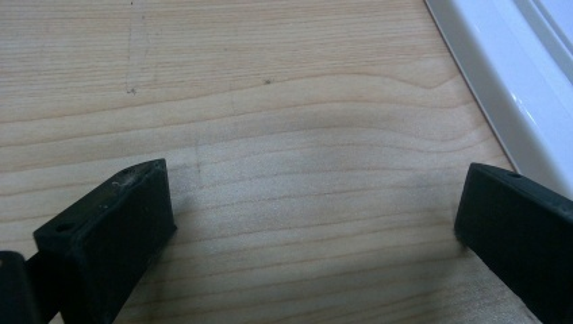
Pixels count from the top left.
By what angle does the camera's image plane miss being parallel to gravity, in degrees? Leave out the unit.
66
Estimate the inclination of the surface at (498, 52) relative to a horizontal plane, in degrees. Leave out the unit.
1
